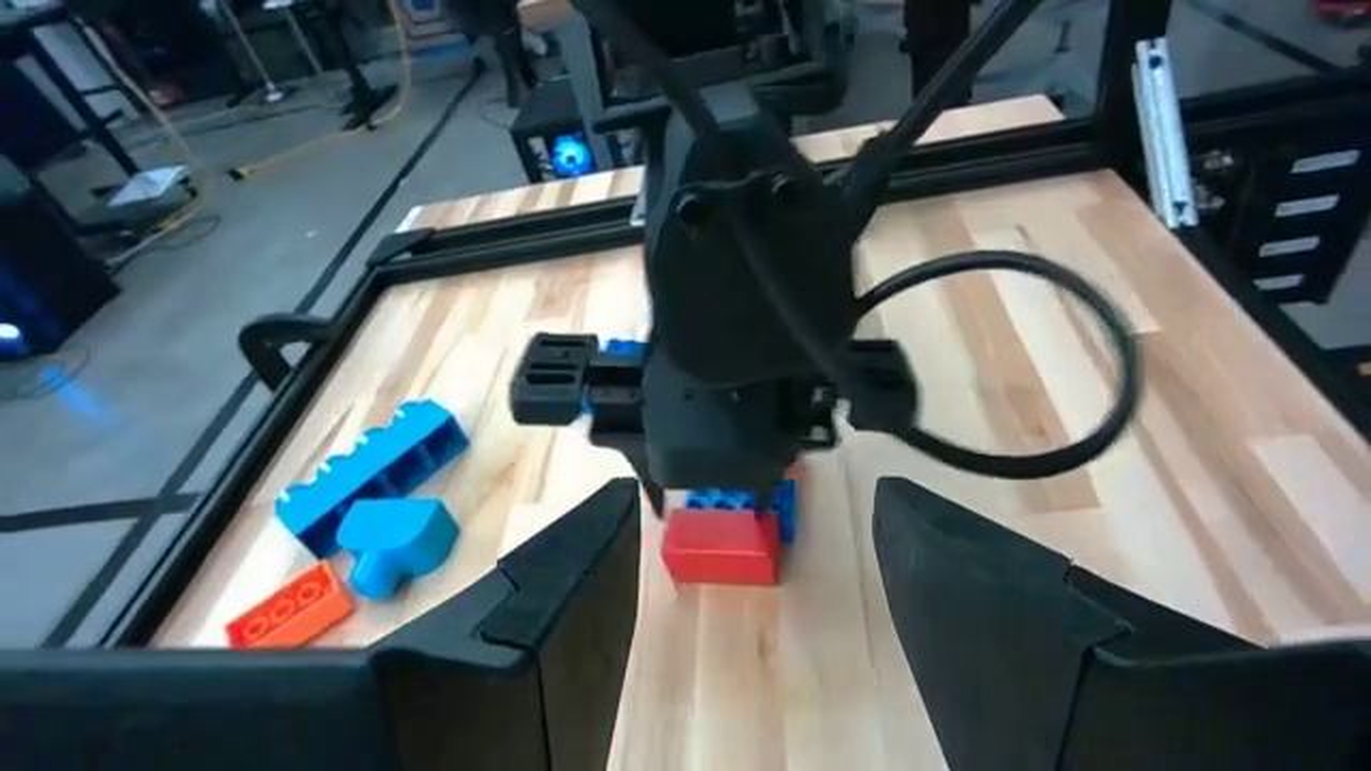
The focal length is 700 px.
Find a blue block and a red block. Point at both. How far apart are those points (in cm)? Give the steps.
Blue block: pixel (401, 450), depth ≈ 48.3 cm
Red block: pixel (720, 545), depth ≈ 37.1 cm
Difference in the image plane ≈ 22.2 cm
Depth difference = 48.3 - 37.1 = 11.2 cm
Straight-line distance = √(difference in the image plane² + depth difference²) = √(22.2² + 11.2²) = 24.9 cm
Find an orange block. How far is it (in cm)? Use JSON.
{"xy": [296, 613], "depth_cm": 40.8}
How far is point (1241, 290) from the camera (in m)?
0.471
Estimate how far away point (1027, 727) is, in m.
0.067
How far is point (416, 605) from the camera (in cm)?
41.9
